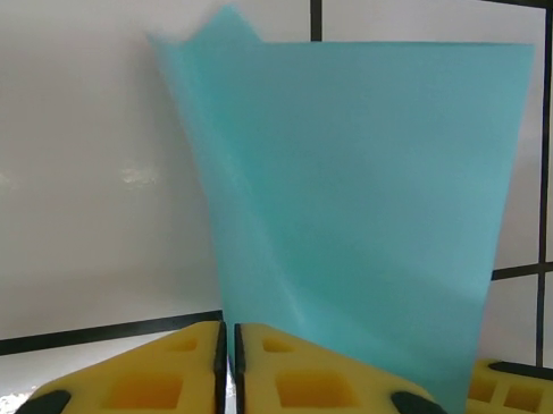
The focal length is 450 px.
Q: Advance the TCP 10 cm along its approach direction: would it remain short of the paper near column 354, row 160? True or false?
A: False.
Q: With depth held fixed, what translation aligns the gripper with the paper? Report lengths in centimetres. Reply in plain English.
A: Approximately 3.8 cm to the right and 1.6 cm up.
